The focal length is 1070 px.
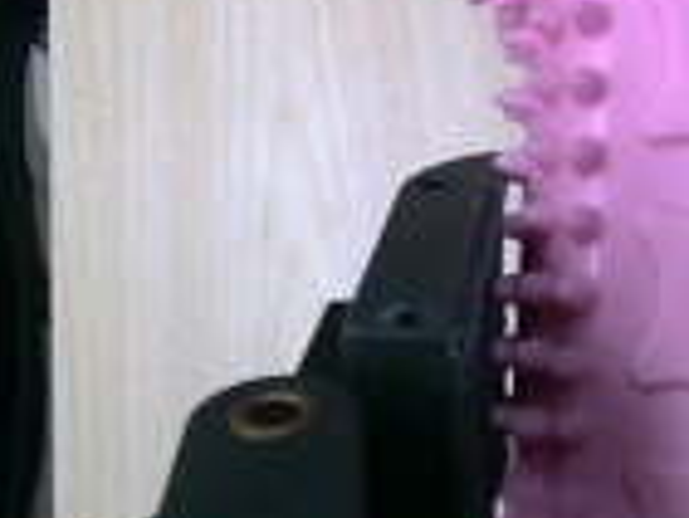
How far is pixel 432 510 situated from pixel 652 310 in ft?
0.065

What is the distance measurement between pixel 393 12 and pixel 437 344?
0.749 ft

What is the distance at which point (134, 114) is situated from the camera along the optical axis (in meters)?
0.308

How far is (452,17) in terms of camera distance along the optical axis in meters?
0.277

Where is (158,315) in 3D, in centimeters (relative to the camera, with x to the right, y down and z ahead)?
(-4.6, 1.4, 29.2)

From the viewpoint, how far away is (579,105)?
0.237ft

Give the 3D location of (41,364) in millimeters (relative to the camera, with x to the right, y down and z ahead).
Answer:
(-100, 35, 395)

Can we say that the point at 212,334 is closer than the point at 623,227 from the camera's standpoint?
No

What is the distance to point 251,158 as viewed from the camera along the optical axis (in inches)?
11.46

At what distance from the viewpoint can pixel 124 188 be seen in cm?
30.4

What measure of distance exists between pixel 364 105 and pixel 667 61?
214mm

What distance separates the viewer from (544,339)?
76 millimetres

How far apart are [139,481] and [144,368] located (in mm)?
28

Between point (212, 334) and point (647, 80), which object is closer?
point (647, 80)

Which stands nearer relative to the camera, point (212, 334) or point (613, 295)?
point (613, 295)

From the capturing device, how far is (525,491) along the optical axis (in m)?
0.078

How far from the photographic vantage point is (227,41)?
30.2 cm
